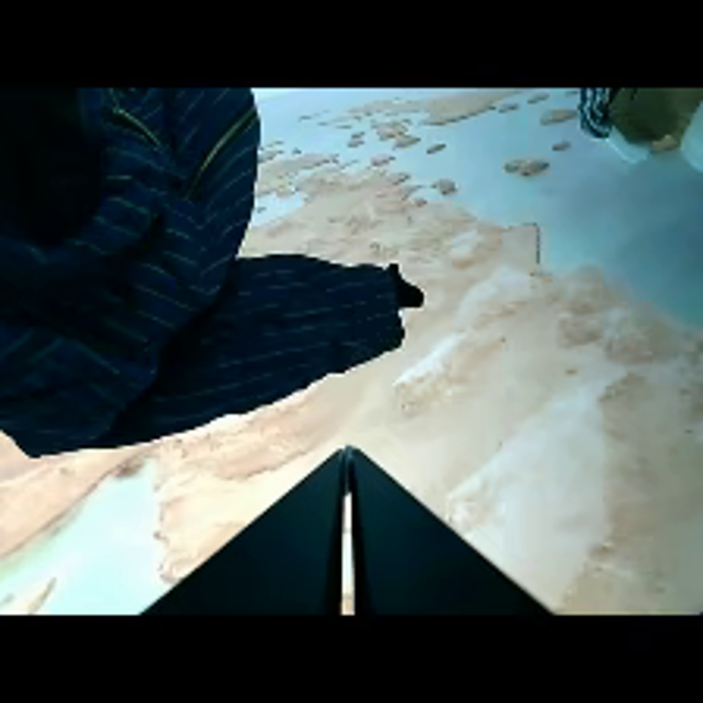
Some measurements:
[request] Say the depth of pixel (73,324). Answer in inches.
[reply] 17.7 inches
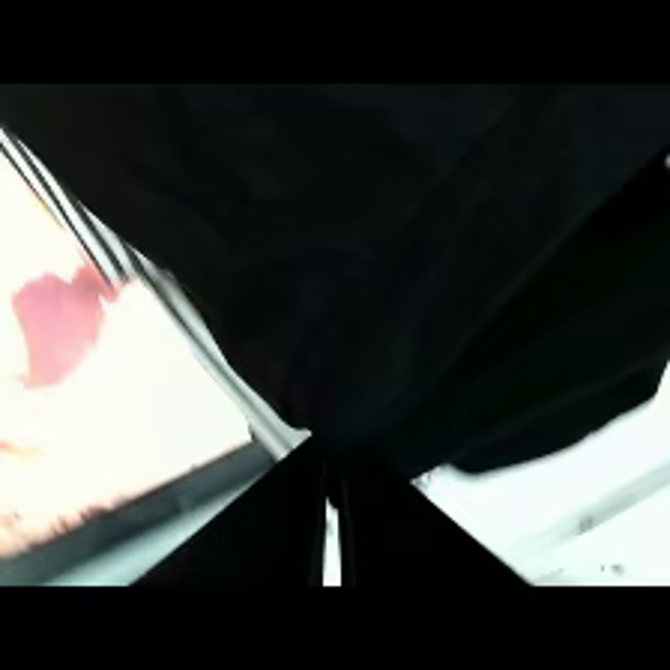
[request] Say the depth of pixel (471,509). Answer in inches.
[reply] 15.7 inches
